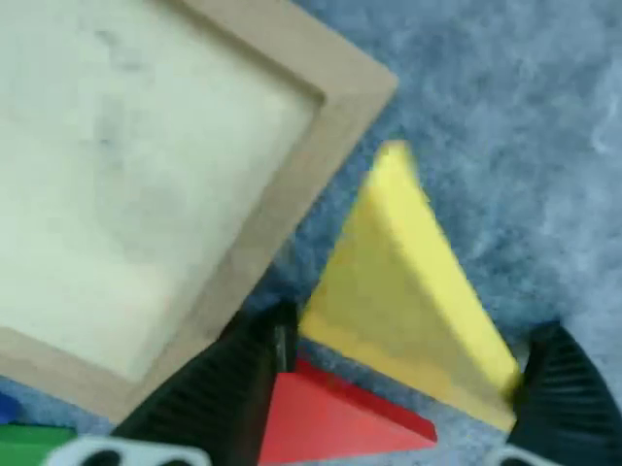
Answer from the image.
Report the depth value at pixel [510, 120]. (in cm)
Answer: 9.2 centimeters
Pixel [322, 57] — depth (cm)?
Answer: 8.0 centimeters
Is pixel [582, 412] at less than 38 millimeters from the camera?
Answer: no
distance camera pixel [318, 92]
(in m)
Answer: 0.084 meters
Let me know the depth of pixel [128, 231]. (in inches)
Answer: 4.2 inches
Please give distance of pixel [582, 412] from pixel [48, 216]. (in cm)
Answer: 12.3 centimeters
